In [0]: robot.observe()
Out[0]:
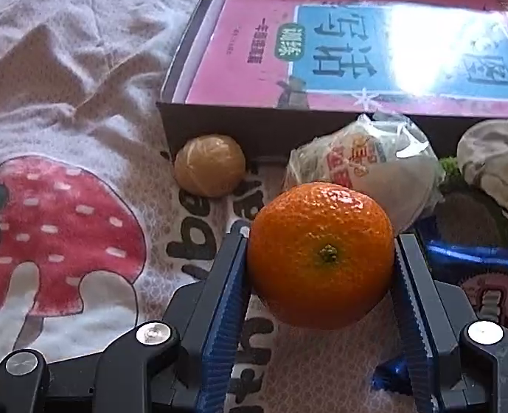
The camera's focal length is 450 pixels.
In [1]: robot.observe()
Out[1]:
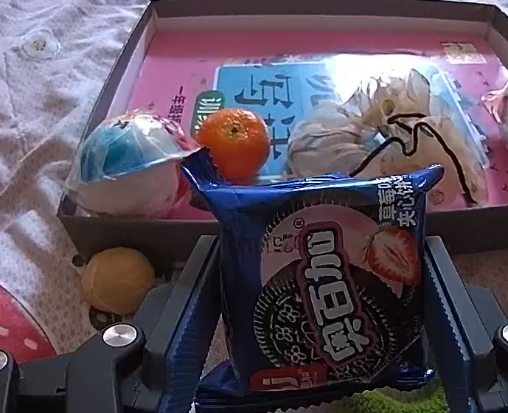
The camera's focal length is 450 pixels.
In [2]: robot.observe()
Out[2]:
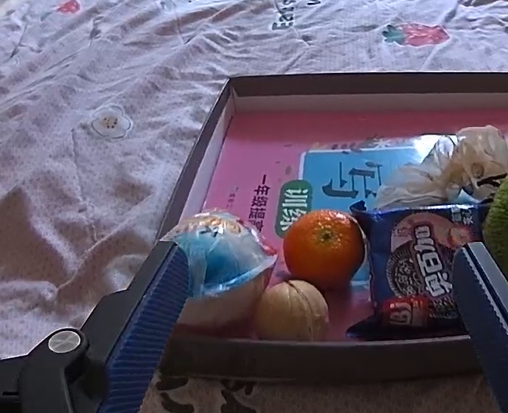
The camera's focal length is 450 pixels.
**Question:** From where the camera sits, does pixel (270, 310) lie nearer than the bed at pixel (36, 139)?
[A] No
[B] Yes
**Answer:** [B] Yes

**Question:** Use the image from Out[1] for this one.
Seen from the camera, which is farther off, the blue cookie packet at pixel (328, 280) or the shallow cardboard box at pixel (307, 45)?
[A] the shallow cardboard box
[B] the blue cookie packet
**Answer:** [A] the shallow cardboard box

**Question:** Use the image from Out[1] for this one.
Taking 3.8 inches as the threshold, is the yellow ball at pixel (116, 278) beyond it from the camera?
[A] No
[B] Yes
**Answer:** [B] Yes

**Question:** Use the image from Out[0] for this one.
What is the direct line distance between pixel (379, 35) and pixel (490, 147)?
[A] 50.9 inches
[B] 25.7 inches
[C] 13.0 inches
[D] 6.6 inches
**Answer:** [D] 6.6 inches

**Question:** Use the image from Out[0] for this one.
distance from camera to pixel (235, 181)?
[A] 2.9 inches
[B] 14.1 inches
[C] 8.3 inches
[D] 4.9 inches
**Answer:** [C] 8.3 inches

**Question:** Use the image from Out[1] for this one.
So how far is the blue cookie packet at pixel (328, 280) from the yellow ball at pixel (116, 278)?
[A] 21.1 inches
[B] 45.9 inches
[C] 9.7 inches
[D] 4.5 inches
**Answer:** [D] 4.5 inches

